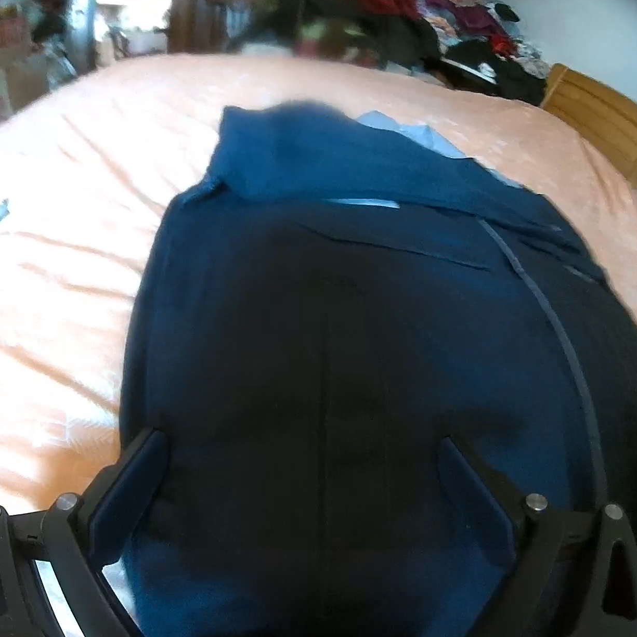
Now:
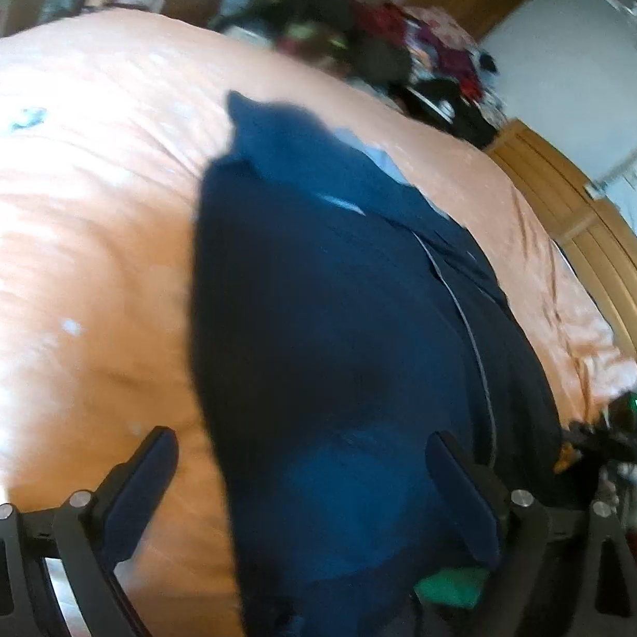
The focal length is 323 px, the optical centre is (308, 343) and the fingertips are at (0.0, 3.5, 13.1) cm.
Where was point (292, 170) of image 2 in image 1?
[296, 177]
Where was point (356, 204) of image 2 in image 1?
[390, 198]
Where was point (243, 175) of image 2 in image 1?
[216, 204]
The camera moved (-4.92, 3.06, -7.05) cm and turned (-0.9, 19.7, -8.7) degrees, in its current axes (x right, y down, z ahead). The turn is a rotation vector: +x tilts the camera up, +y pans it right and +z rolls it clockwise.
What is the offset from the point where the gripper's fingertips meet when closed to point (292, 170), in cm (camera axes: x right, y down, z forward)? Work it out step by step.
Same point in image 1: (296, 177)
Lens distortion: significant, but it mostly cancels in the depth
Corrected for the turn = (296, 177) rotated by (0.9, -19.7, 8.7) degrees = (207, 151)
Parallax in x = 207 - 292 = -85 px
Pixels from centre = 207 - 308 = -101 px
Depth = (focal length × move right - pixels from centre × move ahead) / parallax = (323 × (-4.92) - (-101) × (-7.05)) / (-85) = (-1589.16 - 712.05) / (-85) = -2301.21 / (-85) = 27.1 cm
Right of the camera ≈ -1.5 cm
Down from the camera ≈ -16.1 cm
Offset = (right, down, depth) - fingertips = (-1.5, -16.1, 27.1) - (0.0, 3.5, 13.1) = (-1.5, -19.6, 14.0) cm
Between the fingers? no
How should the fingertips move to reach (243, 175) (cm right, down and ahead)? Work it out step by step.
Same point in image 1: (216, 204)
Lens distortion: significant, but it mostly cancels in the depth
Corrected for the turn = (216, 204) rotated by (0.9, -19.7, 8.7) degrees = (105, 150)
Parallax in x = 105 - 243 = -138 px
Pixels from centre = 105 - 308 = -203 px
Depth = (focal length × move right - pixels from centre × move ahead) / parallax = (323 × (-4.92) - (-203) × (-7.05)) / (-138) = (-1589.16 - 1431.15) / (-138) = -3020.31 / (-138) = 21.9 cm
Right of the camera ≈ -5.0 cm
Down from the camera ≈ -12.8 cm
Offset = (right, down, depth) - fingertips = (-5.0, -12.8, 21.9) - (0.0, 3.5, 13.1) = (-5.0, -16.3, 8.8) cm
Between the fingers? no
